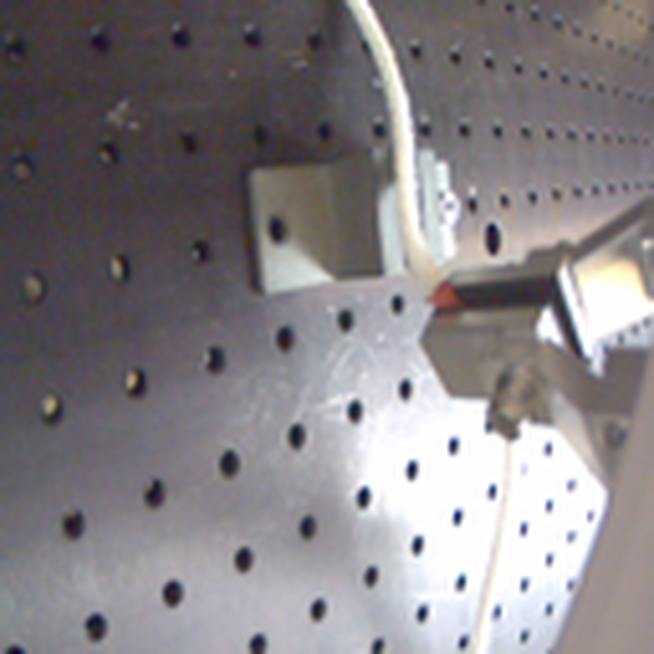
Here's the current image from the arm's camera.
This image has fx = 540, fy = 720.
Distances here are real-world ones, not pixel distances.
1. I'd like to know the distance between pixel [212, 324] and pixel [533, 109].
18.7 centimetres.
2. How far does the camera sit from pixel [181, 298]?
14.8 centimetres.
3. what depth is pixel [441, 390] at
21.1 centimetres.
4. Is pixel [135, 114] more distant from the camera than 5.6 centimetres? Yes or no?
Yes.
